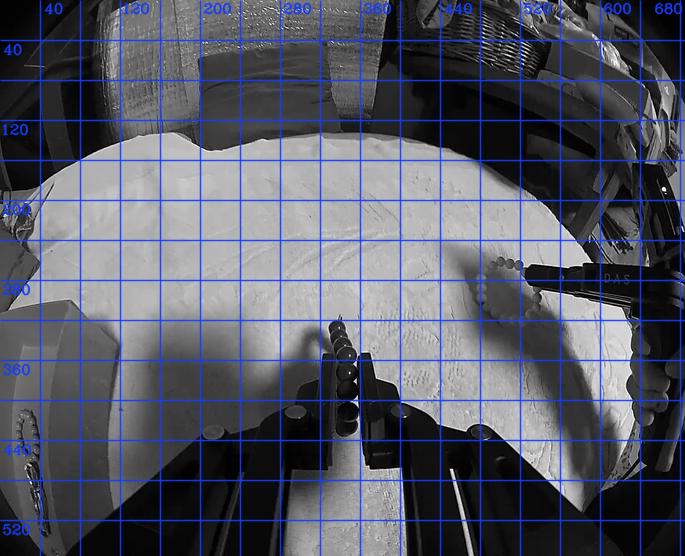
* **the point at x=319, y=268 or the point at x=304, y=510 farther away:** point at x=319, y=268
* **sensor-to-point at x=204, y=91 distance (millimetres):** 515
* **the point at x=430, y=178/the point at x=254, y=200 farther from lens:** point at x=430, y=178
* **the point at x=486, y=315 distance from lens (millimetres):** 206
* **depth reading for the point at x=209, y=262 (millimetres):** 218
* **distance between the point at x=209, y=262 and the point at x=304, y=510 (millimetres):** 210
